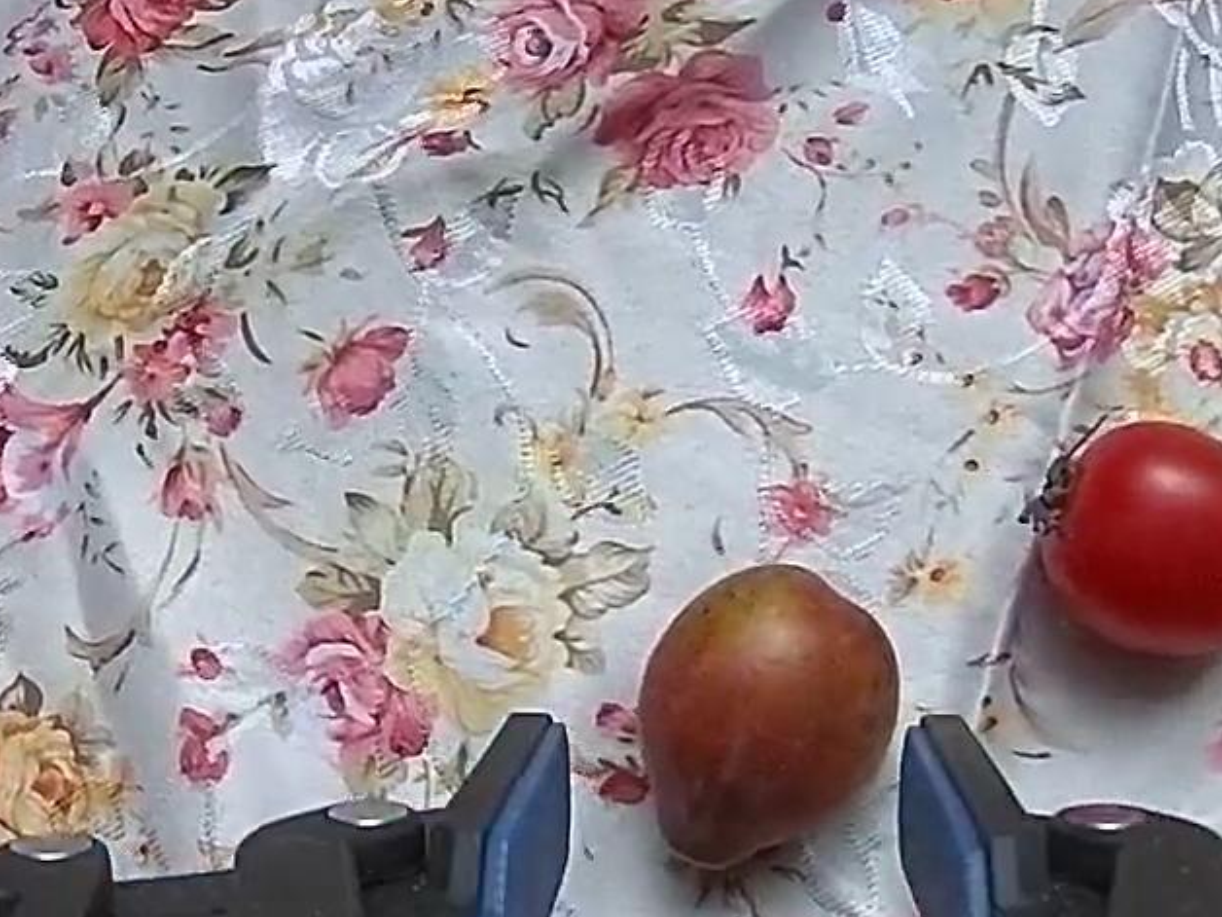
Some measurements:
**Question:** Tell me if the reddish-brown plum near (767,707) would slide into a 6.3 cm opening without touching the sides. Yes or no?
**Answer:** Yes.

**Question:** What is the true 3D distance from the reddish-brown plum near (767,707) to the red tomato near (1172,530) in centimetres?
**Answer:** 6.3 cm.

